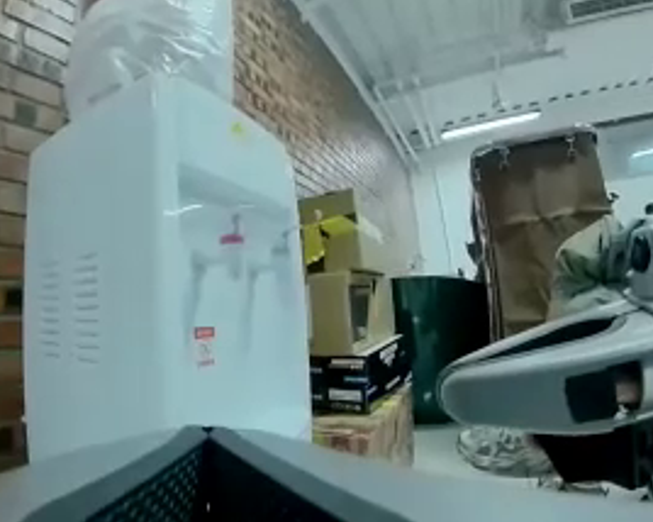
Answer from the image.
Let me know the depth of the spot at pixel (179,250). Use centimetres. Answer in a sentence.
From the lens, the spot at pixel (179,250) is about 30 centimetres away.
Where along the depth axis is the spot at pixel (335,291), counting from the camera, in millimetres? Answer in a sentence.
The estimated depth of the spot at pixel (335,291) from the camera is 1014 millimetres.
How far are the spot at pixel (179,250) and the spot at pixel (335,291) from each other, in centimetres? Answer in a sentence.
The straight-line distance between the spot at pixel (179,250) and the spot at pixel (335,291) is 73 centimetres.
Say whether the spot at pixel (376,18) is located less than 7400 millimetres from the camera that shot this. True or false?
True.
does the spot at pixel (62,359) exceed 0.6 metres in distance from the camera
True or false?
False.
